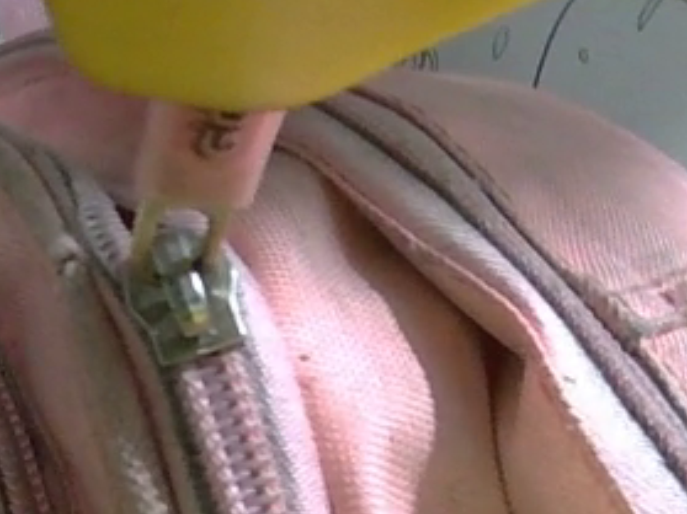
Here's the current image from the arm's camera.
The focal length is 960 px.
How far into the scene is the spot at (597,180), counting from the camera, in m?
0.125 meters
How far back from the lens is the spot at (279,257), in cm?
10.4 centimeters
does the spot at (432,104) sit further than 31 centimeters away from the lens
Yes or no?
no
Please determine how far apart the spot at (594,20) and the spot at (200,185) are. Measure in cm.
17.0 centimeters
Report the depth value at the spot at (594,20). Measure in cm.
22.3 centimeters
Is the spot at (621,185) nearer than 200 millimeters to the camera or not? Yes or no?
yes
